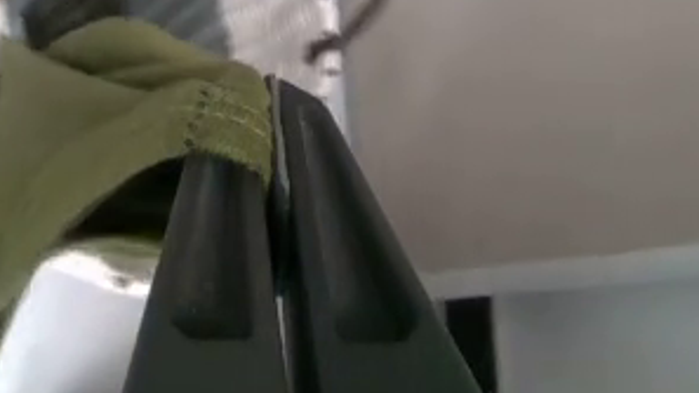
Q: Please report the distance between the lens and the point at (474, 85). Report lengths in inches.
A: 46.8
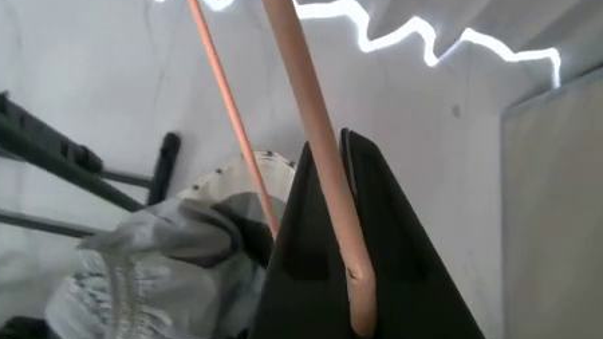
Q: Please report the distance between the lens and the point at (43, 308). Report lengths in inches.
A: 37.7
